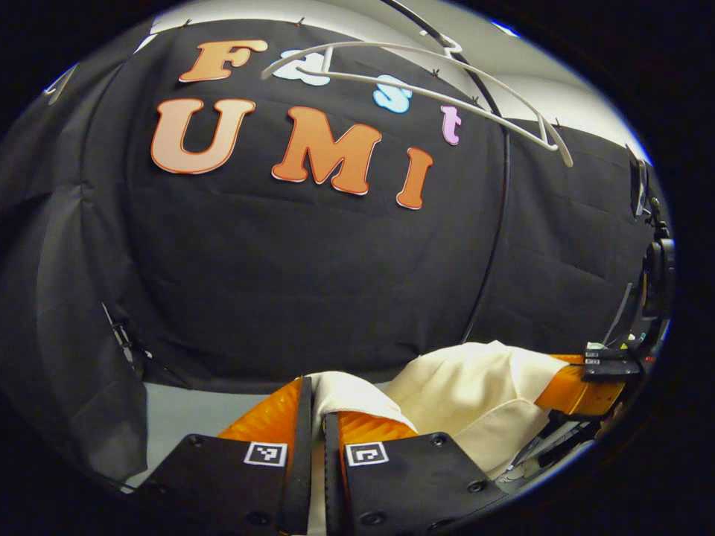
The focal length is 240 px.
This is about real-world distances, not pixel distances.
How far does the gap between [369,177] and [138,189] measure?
0.762 meters

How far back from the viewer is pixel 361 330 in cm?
95.5

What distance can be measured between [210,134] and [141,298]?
668 millimetres

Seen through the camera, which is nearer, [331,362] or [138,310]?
[138,310]

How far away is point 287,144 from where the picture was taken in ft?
2.021

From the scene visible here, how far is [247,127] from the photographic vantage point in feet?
1.802

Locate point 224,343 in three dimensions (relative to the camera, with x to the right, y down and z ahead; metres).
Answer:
(-0.485, 0.324, 0.746)

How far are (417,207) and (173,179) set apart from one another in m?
0.833

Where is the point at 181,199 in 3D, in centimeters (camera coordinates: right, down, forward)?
(-50.9, -23.9, 53.6)

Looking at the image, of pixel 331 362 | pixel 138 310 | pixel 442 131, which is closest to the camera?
pixel 138 310

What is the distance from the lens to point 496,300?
0.962 meters

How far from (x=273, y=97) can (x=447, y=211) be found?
0.793m

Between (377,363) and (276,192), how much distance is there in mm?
963

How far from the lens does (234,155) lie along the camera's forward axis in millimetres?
562

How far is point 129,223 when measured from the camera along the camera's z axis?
482 millimetres

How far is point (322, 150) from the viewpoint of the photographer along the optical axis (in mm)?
665

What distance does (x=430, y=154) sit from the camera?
0.789 meters

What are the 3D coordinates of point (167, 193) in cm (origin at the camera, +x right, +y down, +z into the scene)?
(-55.2, -26.4, 51.2)

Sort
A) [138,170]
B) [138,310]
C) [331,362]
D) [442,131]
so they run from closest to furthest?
[138,170] < [138,310] < [442,131] < [331,362]

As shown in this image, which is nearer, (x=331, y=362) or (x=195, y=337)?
(x=195, y=337)

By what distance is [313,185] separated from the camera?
68.8 cm

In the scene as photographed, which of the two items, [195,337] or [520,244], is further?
[520,244]

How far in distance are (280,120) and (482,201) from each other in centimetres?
88.3
